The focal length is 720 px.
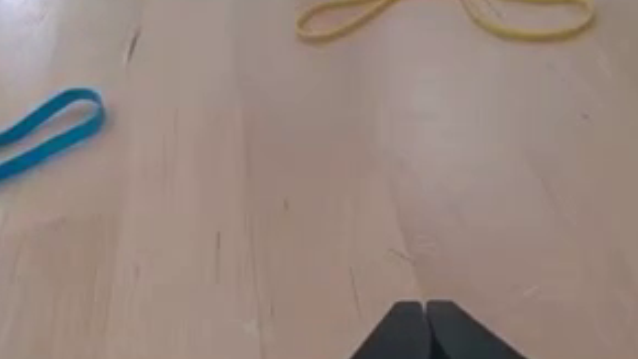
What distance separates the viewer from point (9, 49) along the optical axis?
395 millimetres

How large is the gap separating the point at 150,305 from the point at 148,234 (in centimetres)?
3.3

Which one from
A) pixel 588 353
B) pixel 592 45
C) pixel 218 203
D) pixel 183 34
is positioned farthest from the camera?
pixel 183 34

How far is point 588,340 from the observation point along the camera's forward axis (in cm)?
17.5

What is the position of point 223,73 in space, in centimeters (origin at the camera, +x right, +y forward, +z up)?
(-4.1, 32.1, 4.6)

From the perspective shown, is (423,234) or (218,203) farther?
(218,203)

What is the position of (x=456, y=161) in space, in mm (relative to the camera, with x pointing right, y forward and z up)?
(47, 240, 6)

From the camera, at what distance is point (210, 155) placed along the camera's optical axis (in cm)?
27.6

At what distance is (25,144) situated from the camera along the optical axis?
315mm

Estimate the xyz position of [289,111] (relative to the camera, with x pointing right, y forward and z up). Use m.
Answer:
(-0.011, 0.287, 0.027)

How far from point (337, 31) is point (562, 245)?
16.4 centimetres

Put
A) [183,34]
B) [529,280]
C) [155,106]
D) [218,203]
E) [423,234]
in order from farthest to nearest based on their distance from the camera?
[183,34] > [155,106] > [218,203] > [423,234] > [529,280]

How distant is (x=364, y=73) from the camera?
0.966 ft

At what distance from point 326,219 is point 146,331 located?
0.066 m

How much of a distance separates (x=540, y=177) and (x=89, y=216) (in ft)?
0.523

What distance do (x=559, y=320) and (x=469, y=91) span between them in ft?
0.370

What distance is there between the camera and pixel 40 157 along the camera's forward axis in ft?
0.989

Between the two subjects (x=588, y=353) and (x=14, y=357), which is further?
(x=14, y=357)

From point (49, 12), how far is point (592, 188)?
1.085 feet

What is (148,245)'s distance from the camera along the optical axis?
24.4 centimetres

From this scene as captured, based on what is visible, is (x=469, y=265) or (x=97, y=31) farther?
(x=97, y=31)

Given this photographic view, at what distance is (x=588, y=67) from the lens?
0.262 meters

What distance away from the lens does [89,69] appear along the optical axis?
1.165ft
